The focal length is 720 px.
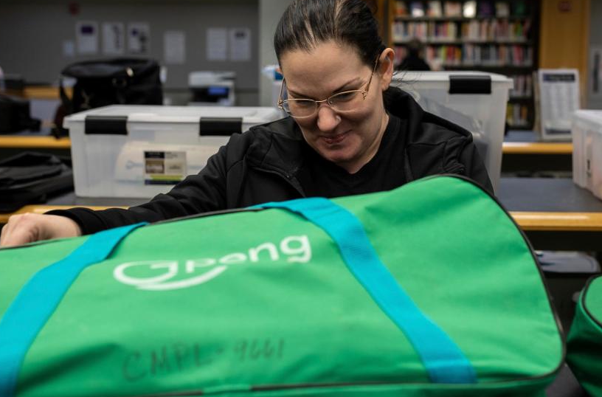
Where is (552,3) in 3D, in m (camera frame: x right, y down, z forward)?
(2.95, -2.29, 8.24)

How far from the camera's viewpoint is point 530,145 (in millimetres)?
2797

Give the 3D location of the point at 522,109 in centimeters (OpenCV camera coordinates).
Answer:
(273, -110, 871)

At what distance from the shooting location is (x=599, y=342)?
0.69m

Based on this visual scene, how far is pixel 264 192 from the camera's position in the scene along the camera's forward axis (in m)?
1.26

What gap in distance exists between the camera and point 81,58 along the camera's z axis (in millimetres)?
9483

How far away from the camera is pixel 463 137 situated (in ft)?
4.21

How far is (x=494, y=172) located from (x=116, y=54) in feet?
27.6

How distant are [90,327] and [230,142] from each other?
790 mm

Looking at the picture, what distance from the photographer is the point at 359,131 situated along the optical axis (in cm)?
126

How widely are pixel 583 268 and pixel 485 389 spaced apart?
206cm

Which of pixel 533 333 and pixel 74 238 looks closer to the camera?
pixel 533 333

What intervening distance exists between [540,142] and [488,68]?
5.83m

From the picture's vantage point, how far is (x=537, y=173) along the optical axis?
3.73m

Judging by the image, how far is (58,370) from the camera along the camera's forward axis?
55 cm

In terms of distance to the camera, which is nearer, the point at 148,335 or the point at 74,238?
the point at 148,335

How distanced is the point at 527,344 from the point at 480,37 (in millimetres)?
8476

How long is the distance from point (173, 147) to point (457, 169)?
100 centimetres

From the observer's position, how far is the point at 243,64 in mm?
9519

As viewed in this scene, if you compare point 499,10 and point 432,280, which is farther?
point 499,10

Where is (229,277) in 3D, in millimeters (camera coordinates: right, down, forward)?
(-62, 69, 627)

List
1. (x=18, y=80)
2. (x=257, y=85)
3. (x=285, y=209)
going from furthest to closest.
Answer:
(x=257, y=85) > (x=18, y=80) > (x=285, y=209)

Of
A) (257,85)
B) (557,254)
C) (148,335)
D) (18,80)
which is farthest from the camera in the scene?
(257,85)
